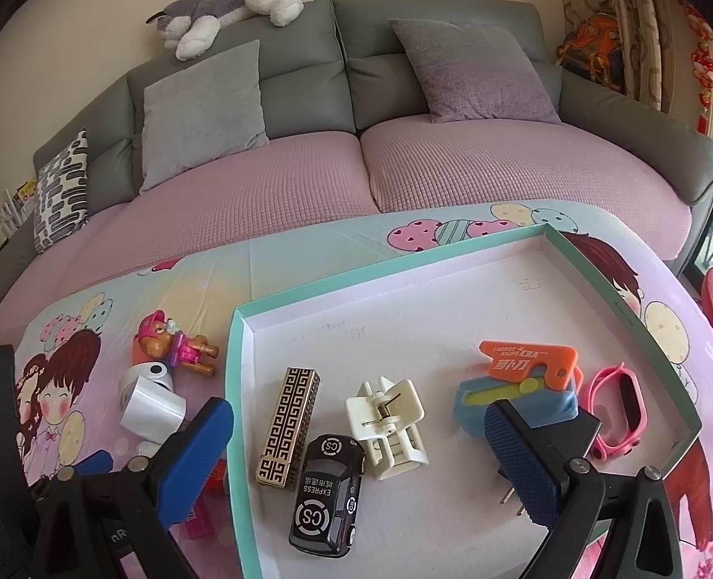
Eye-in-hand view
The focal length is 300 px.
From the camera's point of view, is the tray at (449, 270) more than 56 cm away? no
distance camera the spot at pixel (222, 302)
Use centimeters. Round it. 28 cm
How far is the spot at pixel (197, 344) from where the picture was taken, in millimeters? 209 mm
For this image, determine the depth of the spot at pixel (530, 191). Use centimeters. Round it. 39 cm
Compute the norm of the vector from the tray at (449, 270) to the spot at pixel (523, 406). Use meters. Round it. 0.14 m
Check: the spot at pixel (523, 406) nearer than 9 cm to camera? no
